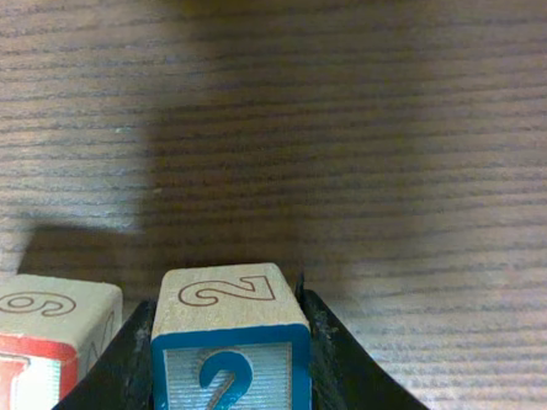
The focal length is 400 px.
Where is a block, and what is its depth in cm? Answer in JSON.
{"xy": [230, 355], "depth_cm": 7.4}
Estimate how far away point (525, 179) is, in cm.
9.8
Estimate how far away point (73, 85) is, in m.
0.100
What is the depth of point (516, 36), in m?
0.094
